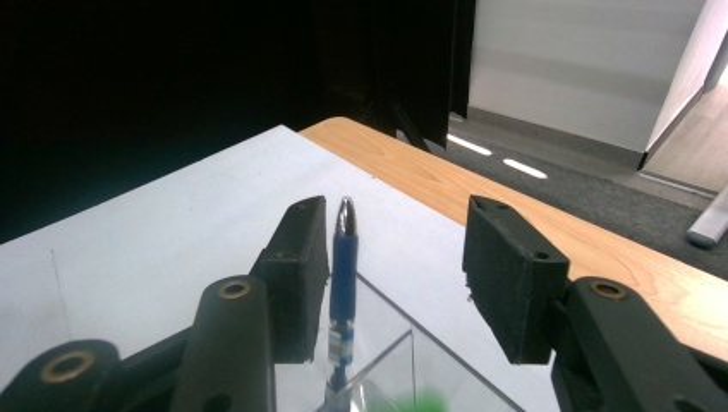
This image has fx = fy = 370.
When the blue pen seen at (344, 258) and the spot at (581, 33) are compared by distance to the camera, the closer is the blue pen seen at (344, 258).
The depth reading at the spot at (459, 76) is 69 inches.
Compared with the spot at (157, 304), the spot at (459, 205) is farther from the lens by 3 inches.
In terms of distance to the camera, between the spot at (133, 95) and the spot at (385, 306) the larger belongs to the spot at (133, 95).
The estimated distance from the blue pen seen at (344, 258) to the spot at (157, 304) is 9 inches.
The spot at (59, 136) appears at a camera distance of 31 inches.
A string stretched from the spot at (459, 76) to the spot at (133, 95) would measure 54 inches.
